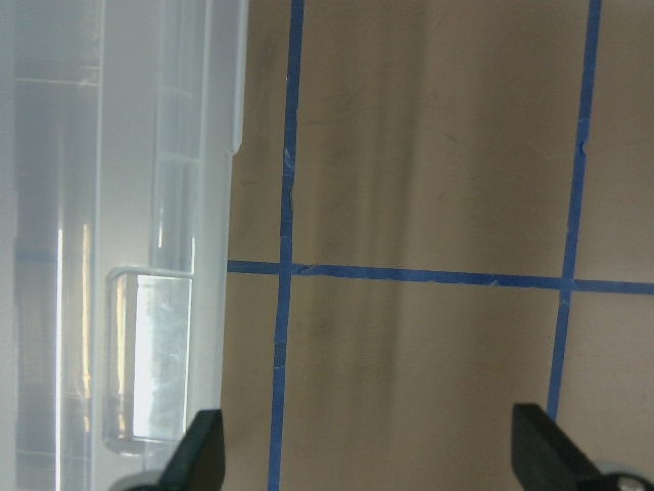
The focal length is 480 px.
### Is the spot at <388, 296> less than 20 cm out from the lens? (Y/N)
N

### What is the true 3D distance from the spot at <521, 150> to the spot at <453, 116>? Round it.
The vector from the spot at <521, 150> to the spot at <453, 116> has a length of 6 cm.

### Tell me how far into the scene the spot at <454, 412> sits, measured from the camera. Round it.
The camera sees the spot at <454, 412> at a depth of 41 cm.

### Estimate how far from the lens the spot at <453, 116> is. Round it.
The spot at <453, 116> lies at roughly 38 cm from the camera.

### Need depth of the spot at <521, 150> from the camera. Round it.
The camera sees the spot at <521, 150> at a depth of 39 cm.

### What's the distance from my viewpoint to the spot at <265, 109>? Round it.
In camera coordinates, the spot at <265, 109> has a depth of 38 cm.

